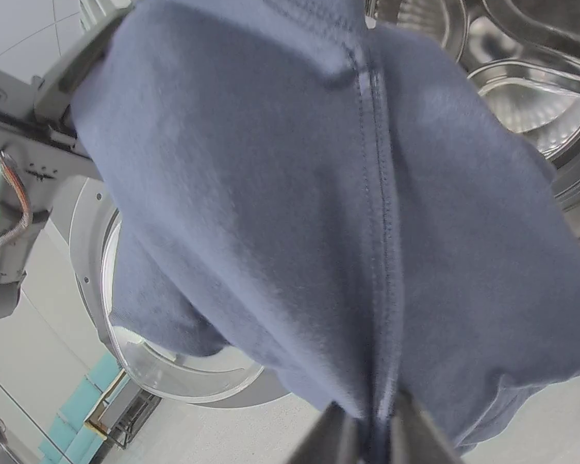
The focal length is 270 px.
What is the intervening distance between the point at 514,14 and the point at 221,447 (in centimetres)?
134.2

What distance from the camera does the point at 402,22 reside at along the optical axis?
1.303 ft

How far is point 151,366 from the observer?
0.36 meters

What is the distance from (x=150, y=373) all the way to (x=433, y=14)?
2.341 ft

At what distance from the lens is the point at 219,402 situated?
1.012 feet

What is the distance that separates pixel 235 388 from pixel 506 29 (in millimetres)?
648

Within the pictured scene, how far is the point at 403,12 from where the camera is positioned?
0.39 meters

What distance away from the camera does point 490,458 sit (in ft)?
0.80

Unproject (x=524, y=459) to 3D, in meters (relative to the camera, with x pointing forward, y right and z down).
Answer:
(0.202, 0.301, 0.330)

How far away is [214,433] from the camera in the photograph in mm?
868

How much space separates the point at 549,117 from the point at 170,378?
0.73 m

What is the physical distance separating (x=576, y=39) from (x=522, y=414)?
60.9 centimetres

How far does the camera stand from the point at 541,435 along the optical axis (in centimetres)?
20.6

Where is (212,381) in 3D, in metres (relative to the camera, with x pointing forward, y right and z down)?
(0.383, -0.128, 0.223)

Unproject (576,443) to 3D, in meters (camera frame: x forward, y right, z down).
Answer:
(0.155, 0.351, 0.292)

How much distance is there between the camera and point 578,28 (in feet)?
0.61

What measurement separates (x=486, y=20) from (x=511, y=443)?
678 millimetres

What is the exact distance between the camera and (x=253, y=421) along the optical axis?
2.627 ft
